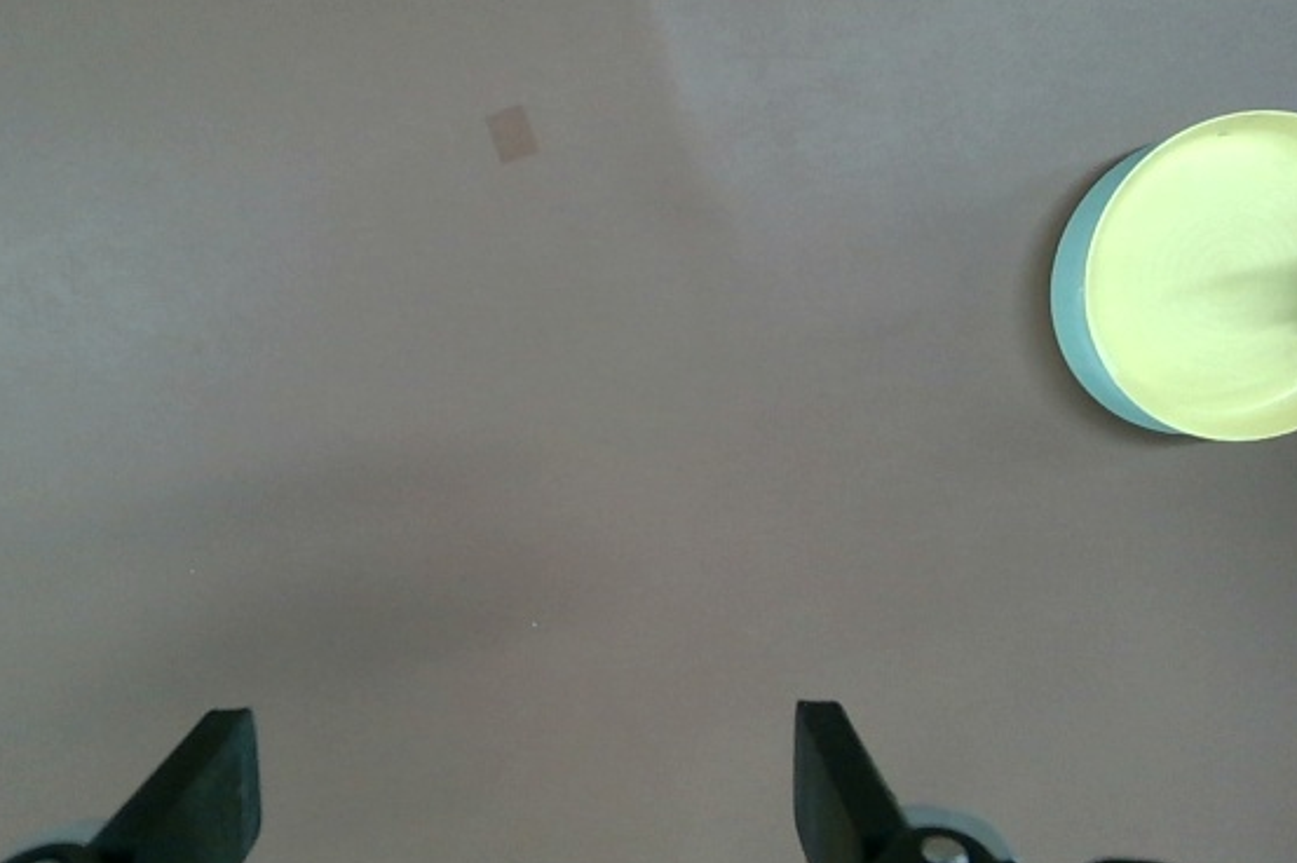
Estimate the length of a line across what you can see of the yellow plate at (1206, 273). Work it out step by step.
Real size ~ 18.3 cm
Opposite edges: (1207, 123), (1207, 437)
Size in pixels = 437 - 123 = 314 px
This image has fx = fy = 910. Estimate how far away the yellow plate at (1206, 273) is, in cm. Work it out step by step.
Depth = focal length * real size / size in pixels = 910 * 18.3 / 314 = 53.0 cm
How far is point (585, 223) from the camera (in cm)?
54.5
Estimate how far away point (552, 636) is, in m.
0.58
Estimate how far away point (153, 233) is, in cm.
55.2
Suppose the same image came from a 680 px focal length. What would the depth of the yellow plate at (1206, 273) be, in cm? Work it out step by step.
Depth = focal length * real size / size in pixels = 680 * 18.3 / 314 = 39.6 cm
